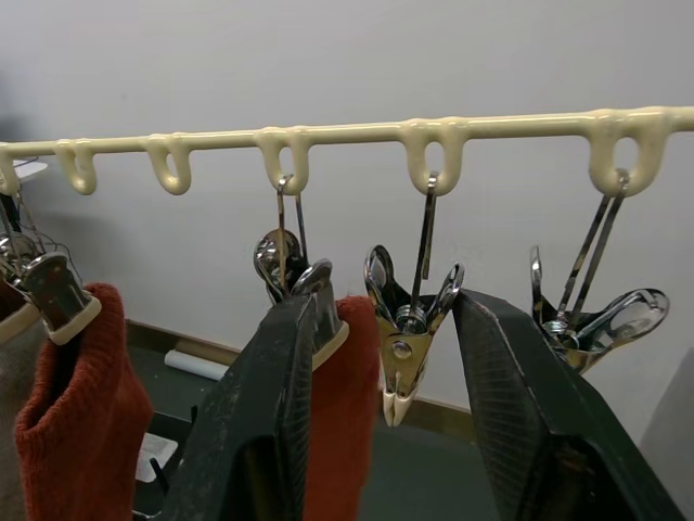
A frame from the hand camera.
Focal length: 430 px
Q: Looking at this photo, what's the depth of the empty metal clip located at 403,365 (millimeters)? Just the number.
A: 127
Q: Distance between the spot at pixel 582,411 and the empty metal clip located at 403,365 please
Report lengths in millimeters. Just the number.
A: 68
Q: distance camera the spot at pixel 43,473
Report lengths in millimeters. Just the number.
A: 142
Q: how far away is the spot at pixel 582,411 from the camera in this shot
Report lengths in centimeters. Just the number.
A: 6.2
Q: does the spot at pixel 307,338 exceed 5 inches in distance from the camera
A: No
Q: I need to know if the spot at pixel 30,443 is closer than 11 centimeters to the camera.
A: No
